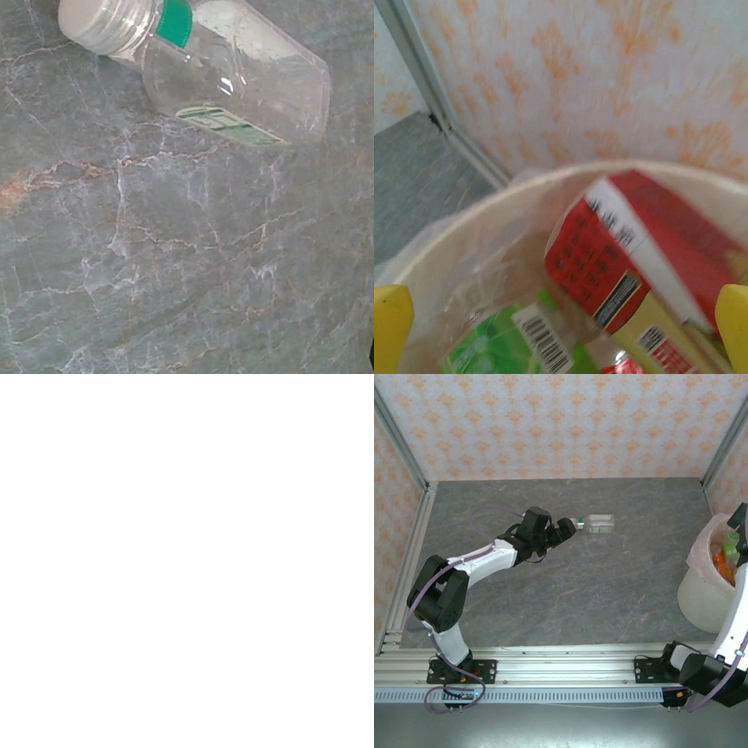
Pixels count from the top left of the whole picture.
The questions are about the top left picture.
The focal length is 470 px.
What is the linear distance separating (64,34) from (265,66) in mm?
100

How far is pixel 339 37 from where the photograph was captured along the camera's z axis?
1.438 feet

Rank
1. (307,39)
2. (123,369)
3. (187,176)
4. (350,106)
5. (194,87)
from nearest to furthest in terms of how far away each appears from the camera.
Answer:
(194,87) < (123,369) < (187,176) < (307,39) < (350,106)

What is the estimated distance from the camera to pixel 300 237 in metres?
0.381

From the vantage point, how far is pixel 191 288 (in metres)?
0.284

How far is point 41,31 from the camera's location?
0.669 feet

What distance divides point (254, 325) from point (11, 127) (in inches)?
8.64

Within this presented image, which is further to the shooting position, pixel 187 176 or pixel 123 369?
pixel 187 176

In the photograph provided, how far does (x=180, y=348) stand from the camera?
0.276 metres

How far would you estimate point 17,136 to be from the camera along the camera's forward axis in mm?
196

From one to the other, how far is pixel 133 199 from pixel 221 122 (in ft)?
0.205

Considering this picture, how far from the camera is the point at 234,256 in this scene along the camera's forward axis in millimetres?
316

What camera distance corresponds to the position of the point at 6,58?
0.191 metres

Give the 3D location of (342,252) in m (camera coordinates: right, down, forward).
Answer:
(0.136, 0.058, 0.437)

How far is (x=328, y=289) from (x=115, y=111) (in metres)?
0.269

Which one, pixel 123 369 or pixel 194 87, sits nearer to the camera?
pixel 194 87

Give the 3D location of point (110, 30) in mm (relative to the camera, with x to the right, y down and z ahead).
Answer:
(-31, -63, 185)

